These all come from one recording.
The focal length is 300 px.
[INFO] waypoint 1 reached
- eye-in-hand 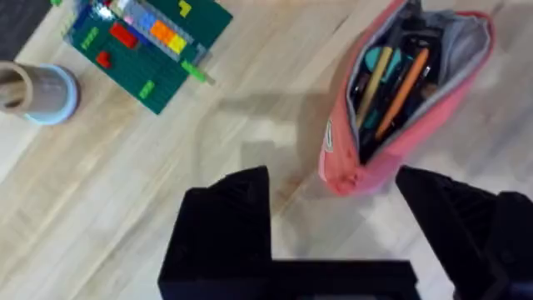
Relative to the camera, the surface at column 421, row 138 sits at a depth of 29.7 centimeters.
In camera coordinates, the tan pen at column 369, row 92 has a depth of 33.6 centimeters.
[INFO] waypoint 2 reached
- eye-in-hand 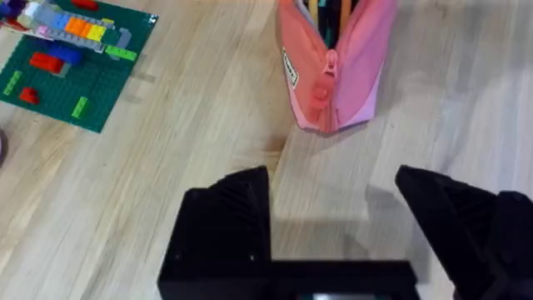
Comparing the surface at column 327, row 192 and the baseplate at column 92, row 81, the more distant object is the baseplate at column 92, row 81.
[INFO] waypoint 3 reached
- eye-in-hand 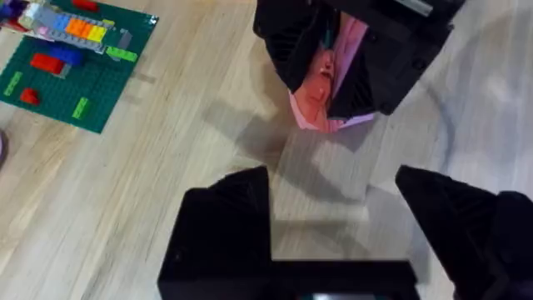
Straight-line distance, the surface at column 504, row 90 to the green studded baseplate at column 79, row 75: 46.5 centimeters.
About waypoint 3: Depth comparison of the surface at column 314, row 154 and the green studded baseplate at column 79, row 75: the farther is the green studded baseplate at column 79, row 75.
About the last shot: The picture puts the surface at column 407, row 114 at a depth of 31.1 centimeters.
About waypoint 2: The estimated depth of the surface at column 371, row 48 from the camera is 26.4 centimeters.
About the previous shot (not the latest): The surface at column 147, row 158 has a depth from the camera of 32.4 centimeters.
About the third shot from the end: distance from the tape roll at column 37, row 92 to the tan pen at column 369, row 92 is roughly 37.6 centimeters
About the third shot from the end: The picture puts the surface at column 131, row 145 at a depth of 40.1 centimeters.
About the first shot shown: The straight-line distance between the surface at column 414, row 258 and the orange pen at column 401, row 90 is 20.9 centimeters.
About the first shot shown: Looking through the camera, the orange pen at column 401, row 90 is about 33.4 centimeters away.
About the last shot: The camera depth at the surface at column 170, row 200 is 30.9 centimeters.
